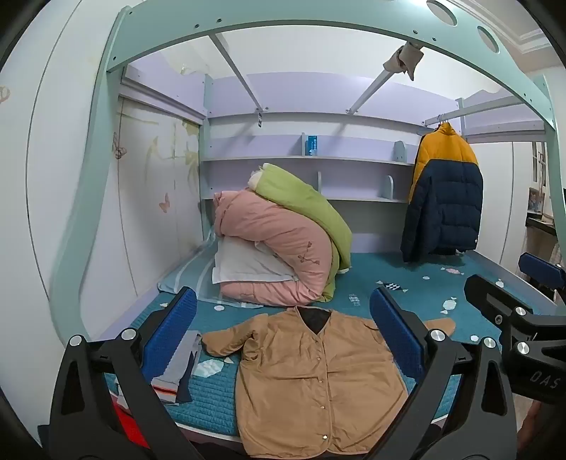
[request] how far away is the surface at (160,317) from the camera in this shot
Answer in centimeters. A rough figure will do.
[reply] That's 7 centimeters.
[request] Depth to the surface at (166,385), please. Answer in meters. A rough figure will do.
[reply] Its depth is about 0.41 meters.
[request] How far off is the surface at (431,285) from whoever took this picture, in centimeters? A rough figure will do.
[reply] Close to 95 centimeters.
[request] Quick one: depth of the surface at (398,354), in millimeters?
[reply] It's roughly 74 millimeters from the lens.
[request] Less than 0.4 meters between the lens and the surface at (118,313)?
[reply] Nope.
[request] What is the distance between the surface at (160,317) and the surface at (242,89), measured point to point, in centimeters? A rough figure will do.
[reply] Straight line: 151 centimeters.
